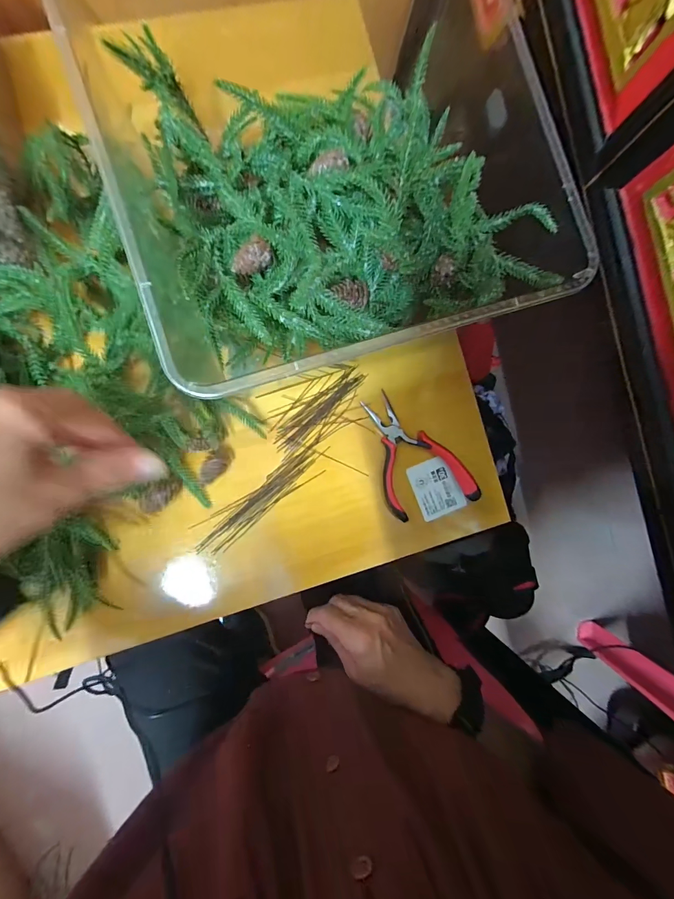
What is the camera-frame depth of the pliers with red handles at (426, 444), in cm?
37.6
